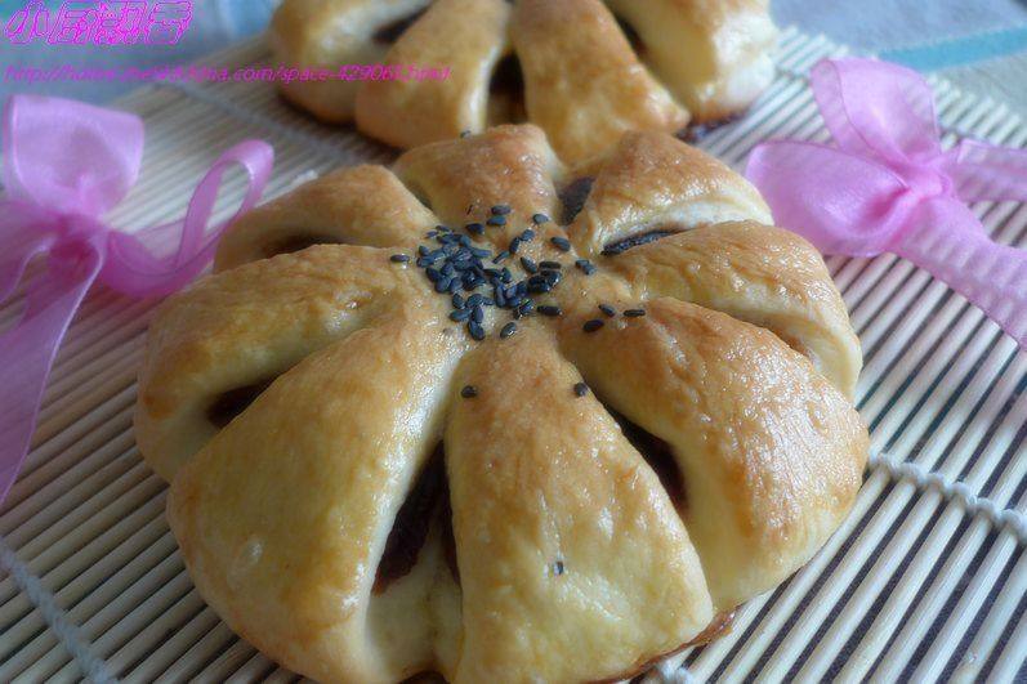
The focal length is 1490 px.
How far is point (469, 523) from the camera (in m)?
0.194
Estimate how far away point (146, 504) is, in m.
0.233
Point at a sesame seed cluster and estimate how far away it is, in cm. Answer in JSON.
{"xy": [492, 273], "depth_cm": 21.8}
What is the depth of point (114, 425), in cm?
24.7
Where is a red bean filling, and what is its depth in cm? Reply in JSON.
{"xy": [414, 522], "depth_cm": 20.1}
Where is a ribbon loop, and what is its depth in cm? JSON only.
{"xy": [191, 232], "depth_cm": 26.3}
